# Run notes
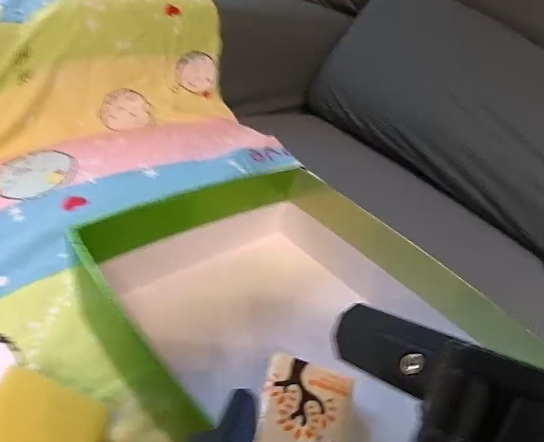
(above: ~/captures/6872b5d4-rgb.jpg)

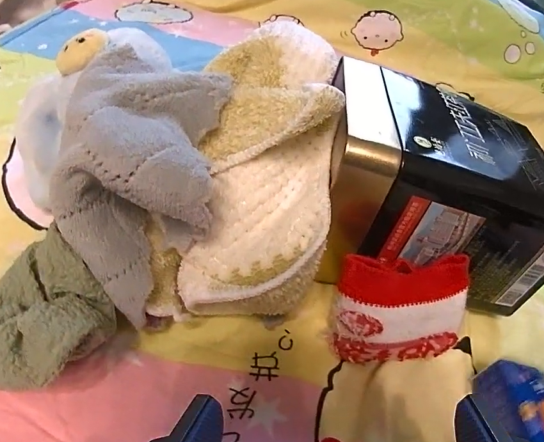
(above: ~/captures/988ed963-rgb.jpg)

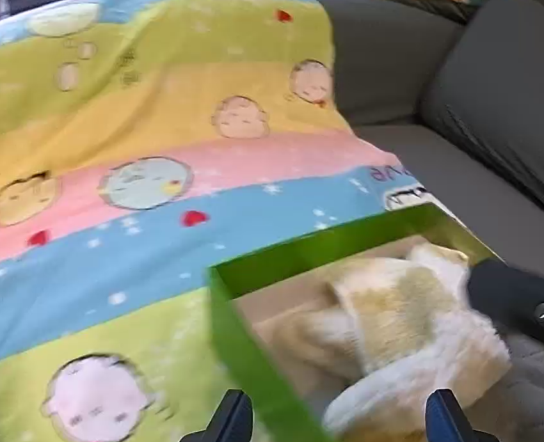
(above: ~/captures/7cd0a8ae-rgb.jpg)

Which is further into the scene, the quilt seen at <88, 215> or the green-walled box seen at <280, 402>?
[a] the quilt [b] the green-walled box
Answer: a
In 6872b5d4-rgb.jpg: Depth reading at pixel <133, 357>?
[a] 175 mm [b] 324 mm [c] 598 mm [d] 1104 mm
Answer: a
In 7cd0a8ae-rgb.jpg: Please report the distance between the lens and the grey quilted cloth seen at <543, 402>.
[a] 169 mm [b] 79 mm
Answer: a
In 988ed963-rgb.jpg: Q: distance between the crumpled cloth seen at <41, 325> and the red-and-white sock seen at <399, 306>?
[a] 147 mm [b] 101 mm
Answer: a
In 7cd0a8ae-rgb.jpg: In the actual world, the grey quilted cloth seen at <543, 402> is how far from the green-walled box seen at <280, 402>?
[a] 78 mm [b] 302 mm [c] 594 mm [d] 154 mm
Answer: d
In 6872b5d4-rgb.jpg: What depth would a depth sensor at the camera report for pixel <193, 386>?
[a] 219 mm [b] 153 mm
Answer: a
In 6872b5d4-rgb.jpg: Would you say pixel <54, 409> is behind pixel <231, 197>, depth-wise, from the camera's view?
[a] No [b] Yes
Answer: a
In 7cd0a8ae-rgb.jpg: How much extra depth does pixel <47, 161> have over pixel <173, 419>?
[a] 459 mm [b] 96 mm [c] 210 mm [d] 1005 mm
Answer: c
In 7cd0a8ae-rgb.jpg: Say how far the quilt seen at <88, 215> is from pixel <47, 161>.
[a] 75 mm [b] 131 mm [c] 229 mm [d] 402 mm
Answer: b
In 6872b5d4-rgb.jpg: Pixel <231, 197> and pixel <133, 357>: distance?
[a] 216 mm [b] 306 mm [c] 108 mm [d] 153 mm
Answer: d
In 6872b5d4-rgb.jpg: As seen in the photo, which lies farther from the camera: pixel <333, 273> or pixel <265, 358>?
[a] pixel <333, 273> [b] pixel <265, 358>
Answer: a
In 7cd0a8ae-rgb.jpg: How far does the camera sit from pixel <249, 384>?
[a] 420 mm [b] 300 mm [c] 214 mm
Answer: c
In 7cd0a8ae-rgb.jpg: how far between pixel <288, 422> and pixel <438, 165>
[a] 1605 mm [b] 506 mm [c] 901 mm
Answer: b
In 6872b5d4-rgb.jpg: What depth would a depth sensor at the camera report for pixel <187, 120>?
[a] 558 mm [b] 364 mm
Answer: a
